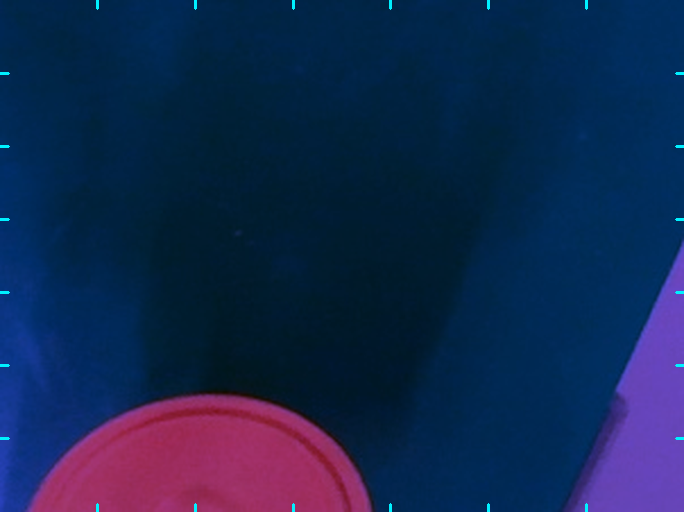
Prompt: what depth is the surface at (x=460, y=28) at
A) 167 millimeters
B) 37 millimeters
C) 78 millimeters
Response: A

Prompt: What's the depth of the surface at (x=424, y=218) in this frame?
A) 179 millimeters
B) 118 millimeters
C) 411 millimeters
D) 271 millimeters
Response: A

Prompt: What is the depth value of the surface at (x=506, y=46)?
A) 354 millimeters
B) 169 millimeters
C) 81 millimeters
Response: B

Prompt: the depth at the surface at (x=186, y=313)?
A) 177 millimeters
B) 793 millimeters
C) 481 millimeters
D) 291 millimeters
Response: A

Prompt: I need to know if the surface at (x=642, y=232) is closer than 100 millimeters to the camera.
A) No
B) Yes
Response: A

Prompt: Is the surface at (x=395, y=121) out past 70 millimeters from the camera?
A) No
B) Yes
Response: B

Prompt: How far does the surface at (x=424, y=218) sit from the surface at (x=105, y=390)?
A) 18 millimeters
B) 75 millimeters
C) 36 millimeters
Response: B

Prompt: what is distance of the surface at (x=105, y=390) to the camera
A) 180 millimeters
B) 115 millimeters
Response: A

